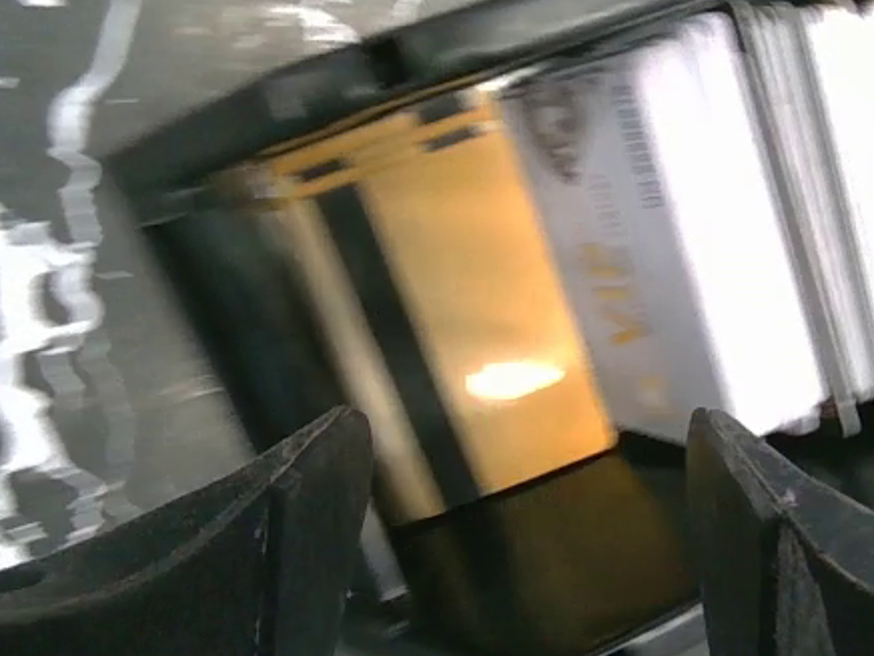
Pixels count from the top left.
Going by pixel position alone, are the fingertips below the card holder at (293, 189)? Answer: yes
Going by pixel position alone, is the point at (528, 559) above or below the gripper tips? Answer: below
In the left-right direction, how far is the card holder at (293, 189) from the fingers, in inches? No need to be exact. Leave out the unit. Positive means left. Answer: 2
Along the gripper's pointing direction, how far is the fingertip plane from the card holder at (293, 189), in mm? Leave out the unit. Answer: 65
